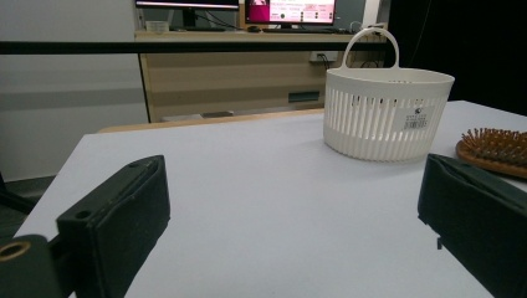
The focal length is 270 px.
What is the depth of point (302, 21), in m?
1.79
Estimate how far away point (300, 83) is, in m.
1.64
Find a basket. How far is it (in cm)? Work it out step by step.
Location: (384, 114)
Endpoints: (325, 78), (441, 118)
Size in pixels = sqrt((441 - 325)^2 + (118 - 78)^2) = 123 px
True size ≈ 15.1 cm
Distance from the camera = focal length * true size / size in pixels = 270 * 15.1 / 123 = 33.1 cm
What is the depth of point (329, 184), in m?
0.29
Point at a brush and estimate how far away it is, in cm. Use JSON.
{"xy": [494, 149], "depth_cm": 33.1}
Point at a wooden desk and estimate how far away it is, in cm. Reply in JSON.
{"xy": [236, 68], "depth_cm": 147.6}
